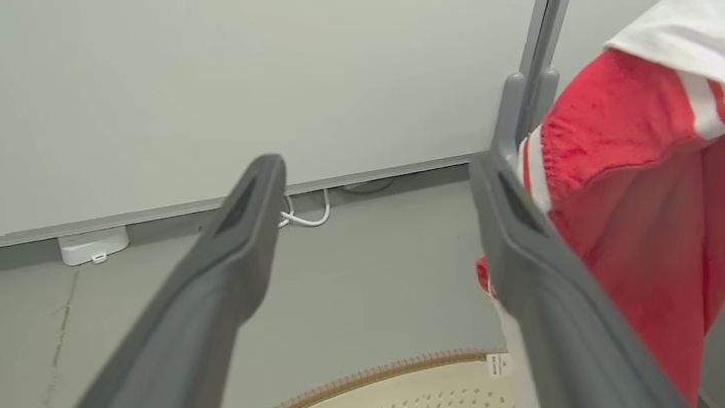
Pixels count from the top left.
Depth to the spot at (x=401, y=158), please. I need it in cm. Answer in a sentence.
Answer:
Seen from the camera, the spot at (x=401, y=158) lies at a depth of 90 cm.
For this image, determine the depth of the spot at (x=166, y=127). I need it in cm. Answer in a sentence.
Answer:
The distance from the camera to the spot at (x=166, y=127) is 72 cm.
the spot at (x=223, y=162) vs the spot at (x=522, y=222), which is further away
Answer in a sentence.
Answer:
Between the spot at (x=223, y=162) and the spot at (x=522, y=222), the object deeper in the scene is the spot at (x=223, y=162).
depth of the spot at (x=451, y=118)
I need it in cm. Answer in a sentence.
Answer:
The range from the camera to the spot at (x=451, y=118) is 89 cm.
